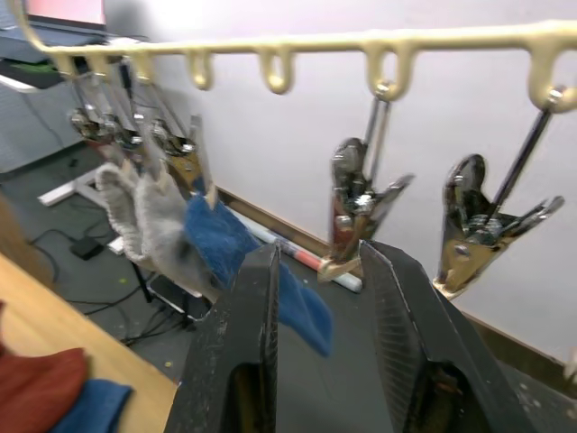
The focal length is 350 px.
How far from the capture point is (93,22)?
1086 millimetres

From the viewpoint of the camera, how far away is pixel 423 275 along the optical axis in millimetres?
78

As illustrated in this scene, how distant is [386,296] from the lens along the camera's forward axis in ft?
0.264

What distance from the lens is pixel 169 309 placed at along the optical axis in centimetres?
109.8

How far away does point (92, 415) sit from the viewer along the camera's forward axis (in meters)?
0.263

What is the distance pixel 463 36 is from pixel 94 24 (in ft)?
4.235

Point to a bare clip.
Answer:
(357, 212)

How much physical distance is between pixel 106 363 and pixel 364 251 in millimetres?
291

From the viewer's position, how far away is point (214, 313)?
0.071m

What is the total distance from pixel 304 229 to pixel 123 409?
3.398ft

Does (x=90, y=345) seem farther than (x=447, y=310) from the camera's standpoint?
Yes

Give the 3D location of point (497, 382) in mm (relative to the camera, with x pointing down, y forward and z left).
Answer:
(29, 61, -36)

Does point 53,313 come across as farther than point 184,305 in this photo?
No

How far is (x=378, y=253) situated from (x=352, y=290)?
1185 millimetres

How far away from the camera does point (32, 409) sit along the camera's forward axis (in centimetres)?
25.8

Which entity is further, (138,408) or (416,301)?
(138,408)

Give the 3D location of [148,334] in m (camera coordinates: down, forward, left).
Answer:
(0.352, 1.032, 0.415)

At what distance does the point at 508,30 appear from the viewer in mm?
121
